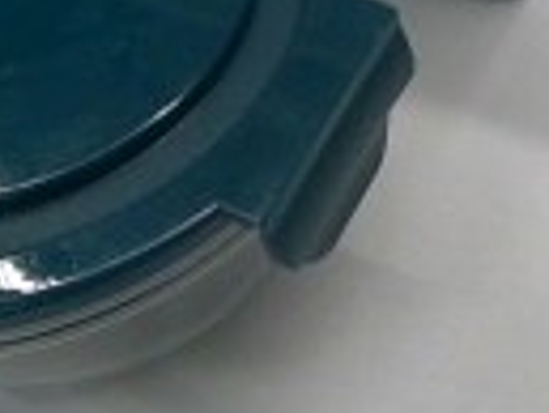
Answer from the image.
Compute the depth of point (389, 376) in camera coordinates. Measure in inches. Digits only.
8.1

Point (308, 163) vs point (338, 372), which is nearer the lens?
point (308, 163)

I want to know how far point (380, 278) is from point (376, 180). Measure in inches. Digits only.
1.0

What's the distance to point (380, 278) from the camera position (inches)? Digits only.
8.6

Camera distance of point (376, 180) (inches)? Digits only.
9.0

Estimate the distance from the camera to point (363, 325). Measure in inches. Digits only.
8.4

What distance separates point (423, 134) from the camera (inches)? Digits only.
9.3

Find the distance between point (338, 372) and point (423, 134). Measure in inches. Digits only.
2.6

